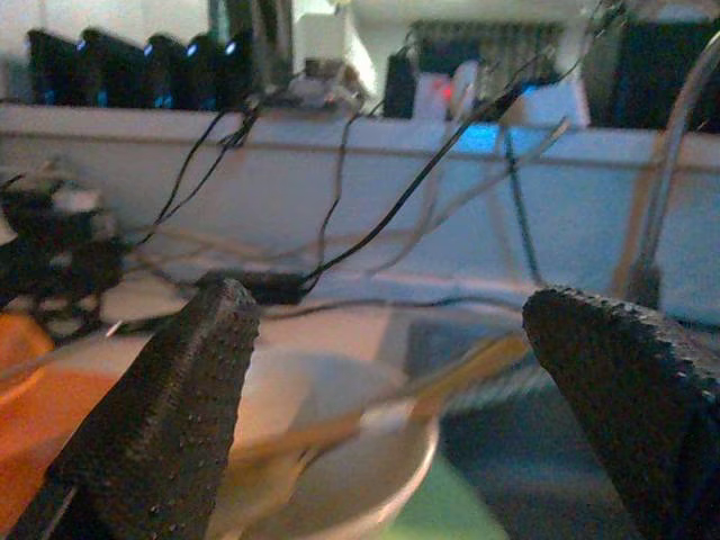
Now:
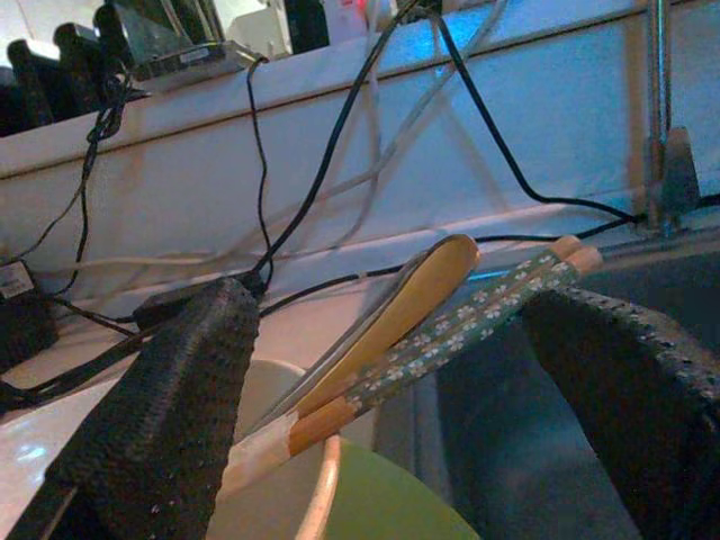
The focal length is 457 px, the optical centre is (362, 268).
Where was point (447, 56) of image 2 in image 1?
[503, 157]
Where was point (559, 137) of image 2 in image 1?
[570, 239]
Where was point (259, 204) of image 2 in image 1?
[324, 224]
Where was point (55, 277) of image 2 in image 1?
[134, 232]
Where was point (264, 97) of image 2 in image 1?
[354, 142]
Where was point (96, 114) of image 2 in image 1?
[214, 114]
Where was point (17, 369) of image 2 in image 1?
[86, 300]
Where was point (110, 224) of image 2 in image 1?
[194, 203]
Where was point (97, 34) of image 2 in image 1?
[229, 50]
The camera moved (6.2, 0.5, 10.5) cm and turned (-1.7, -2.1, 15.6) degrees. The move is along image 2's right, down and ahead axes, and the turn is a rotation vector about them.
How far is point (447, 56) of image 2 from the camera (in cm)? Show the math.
Match in image 1: (503, 157)
Lens distortion: small
Corrected for the turn = (503, 157) rotated by (1.7, 2.1, -15.6) degrees = (485, 104)
Shift in y = 104 − 56 = 48 px
Pixels from centre = 104 − 268 = -164 px
Depth = (focal length × move down − pixels from centre × move ahead) ÷ shift = (457 × 0.5 − (-164) × 10.5) ÷ 48 = (228.5 − (-1722)) ÷ 48 = 1950.5 ÷ 48 = 40.6 cm
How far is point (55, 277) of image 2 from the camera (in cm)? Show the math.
Match in image 1: (134, 232)
Lens distortion: small
Corrected for the turn = (134, 232) rotated by (1.7, 2.1, -15.6) degrees = (151, 279)
Shift in x = 151 − 55 = 96 px
Pixels from centre = 151 − 362 = -211 px
Depth = (focal length × move right − pixels from centre × move ahead) ÷ shift = (457 × 6.2 − (-211) × 10.5) ÷ 96 = (2833.4 − (-2215.5)) ÷ 96 = 5048.9 ÷ 96 = 52.6 cm
